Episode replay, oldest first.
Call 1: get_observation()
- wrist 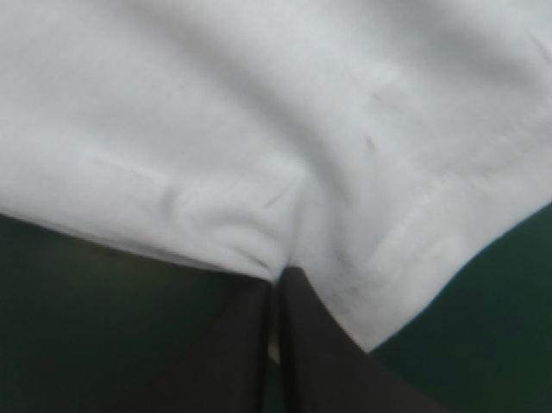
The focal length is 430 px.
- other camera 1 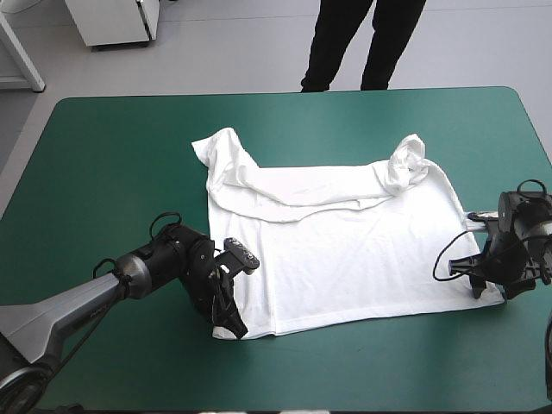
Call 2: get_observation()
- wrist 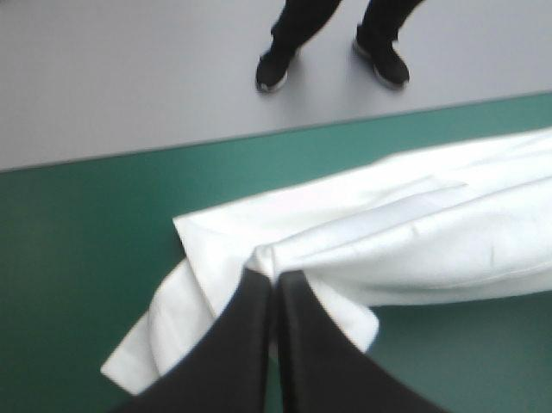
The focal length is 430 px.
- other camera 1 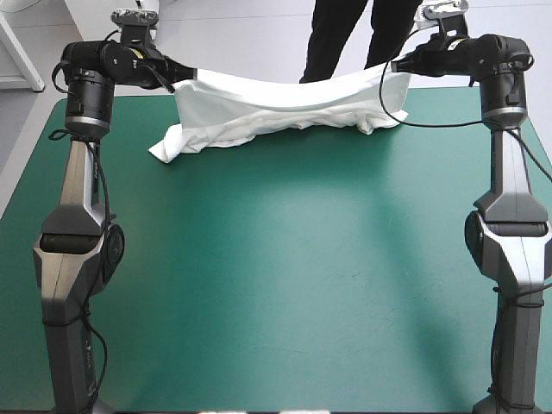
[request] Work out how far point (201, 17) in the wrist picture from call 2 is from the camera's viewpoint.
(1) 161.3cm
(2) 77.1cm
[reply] (1) 161.3cm
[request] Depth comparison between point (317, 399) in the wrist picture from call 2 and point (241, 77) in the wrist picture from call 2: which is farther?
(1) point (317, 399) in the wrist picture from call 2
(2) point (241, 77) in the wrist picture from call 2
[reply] (2) point (241, 77) in the wrist picture from call 2
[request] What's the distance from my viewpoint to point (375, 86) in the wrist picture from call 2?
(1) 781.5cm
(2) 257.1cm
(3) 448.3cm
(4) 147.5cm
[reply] (4) 147.5cm
